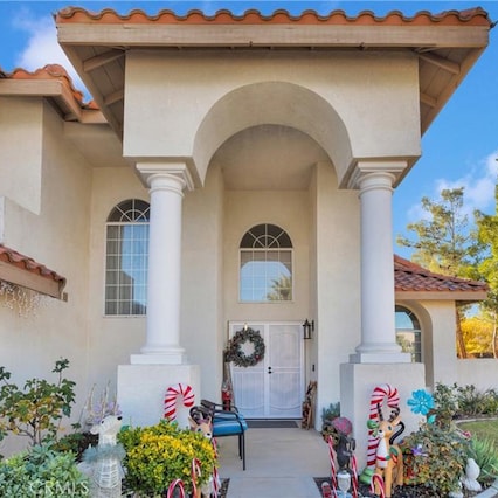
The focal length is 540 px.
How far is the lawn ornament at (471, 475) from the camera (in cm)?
583.6
